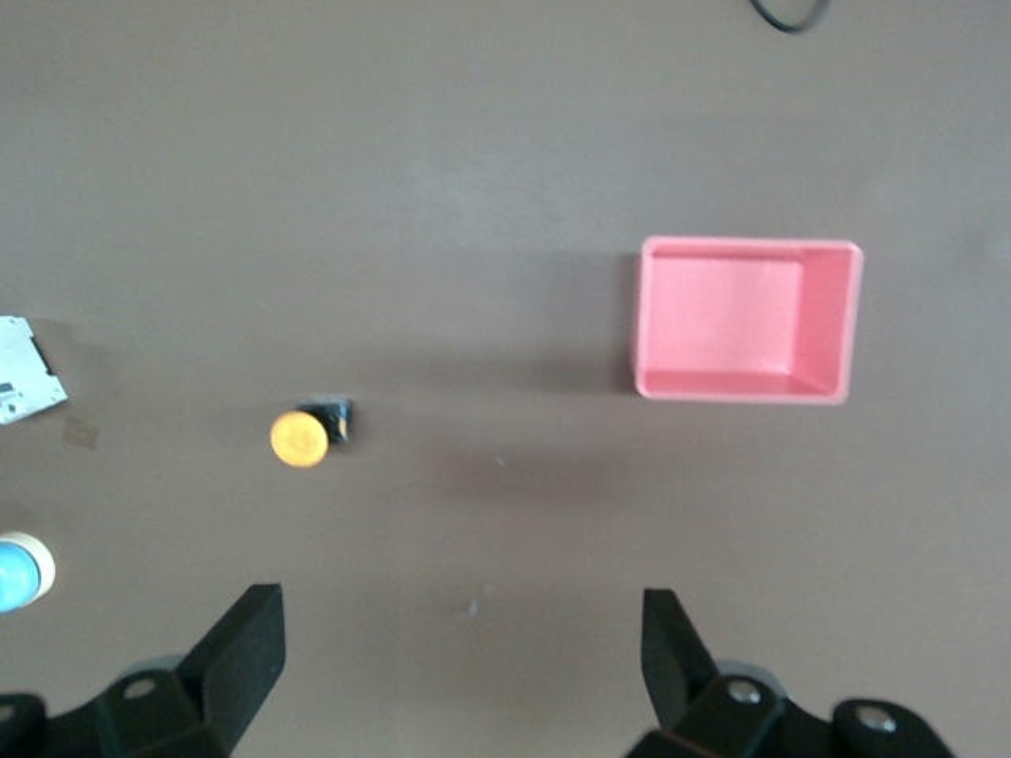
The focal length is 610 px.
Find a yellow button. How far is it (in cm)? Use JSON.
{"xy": [300, 441], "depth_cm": 42.6}
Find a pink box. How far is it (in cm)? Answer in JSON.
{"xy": [746, 319], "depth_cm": 48.2}
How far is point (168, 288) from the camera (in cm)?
48.8
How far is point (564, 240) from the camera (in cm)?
47.6
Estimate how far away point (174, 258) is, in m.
0.484
